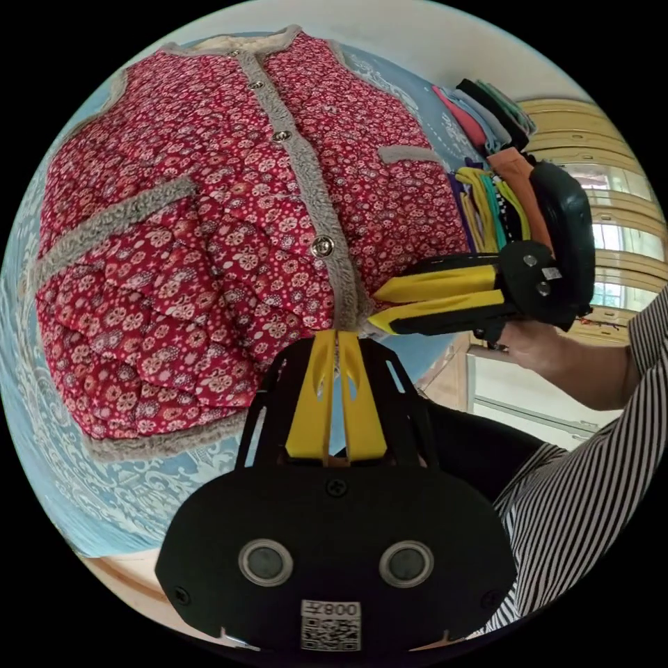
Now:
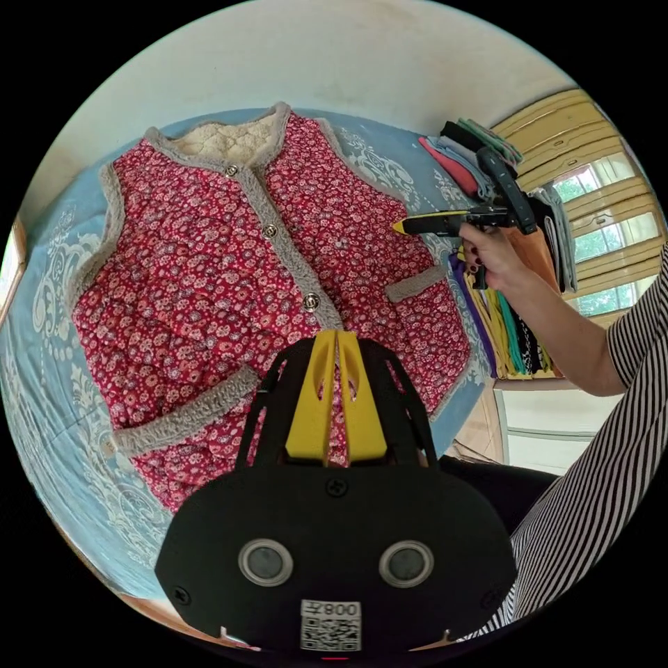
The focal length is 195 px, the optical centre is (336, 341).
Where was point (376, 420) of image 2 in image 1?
on the gripper
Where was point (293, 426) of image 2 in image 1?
on the gripper
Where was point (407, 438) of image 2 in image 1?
on the gripper
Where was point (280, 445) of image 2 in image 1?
on the gripper
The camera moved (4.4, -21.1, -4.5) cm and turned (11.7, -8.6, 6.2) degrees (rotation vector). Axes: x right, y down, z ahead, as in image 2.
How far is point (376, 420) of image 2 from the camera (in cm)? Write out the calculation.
Same point in image 1: it moves with the camera, so can't triangulate
Depth ≈ 7.3 cm
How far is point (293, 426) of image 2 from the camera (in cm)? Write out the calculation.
Same point in image 1: it moves with the camera, so can't triangulate
Depth ≈ 7.0 cm
